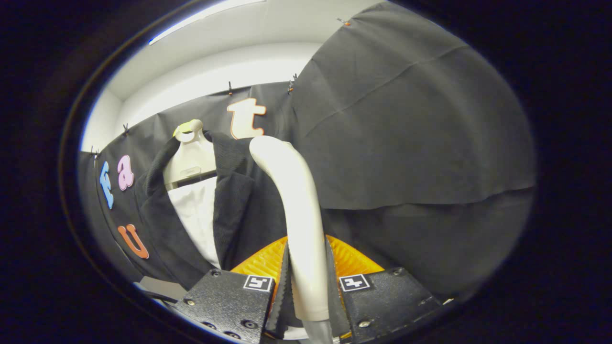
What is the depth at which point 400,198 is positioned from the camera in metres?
0.35

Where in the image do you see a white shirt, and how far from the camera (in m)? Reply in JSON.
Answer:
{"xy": [198, 215], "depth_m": 0.203}

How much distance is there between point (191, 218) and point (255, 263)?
0.676 feet

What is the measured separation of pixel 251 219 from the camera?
22.6cm

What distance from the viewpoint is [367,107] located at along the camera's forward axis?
1.178 feet

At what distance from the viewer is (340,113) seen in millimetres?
456

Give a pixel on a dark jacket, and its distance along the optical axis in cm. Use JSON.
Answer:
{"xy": [229, 210], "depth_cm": 20.8}

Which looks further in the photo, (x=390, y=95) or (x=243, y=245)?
(x=390, y=95)

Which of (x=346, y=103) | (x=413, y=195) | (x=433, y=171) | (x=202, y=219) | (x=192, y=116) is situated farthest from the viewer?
(x=192, y=116)

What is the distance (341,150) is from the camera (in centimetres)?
50.0

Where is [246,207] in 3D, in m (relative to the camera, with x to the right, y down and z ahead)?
(-0.101, 0.059, 0.227)

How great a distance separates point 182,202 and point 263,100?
0.79 metres

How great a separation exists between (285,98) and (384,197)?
815 mm

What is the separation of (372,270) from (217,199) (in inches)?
8.77

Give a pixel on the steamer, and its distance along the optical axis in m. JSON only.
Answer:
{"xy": [301, 224], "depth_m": 0.109}

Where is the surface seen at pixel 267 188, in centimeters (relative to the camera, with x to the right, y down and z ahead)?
(-7.1, 2.6, 24.9)

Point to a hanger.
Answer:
(190, 160)

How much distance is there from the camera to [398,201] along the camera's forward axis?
0.36 meters

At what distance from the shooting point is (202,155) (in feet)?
0.78

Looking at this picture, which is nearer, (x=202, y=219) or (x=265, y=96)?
(x=202, y=219)

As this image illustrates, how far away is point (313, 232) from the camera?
0.350 feet
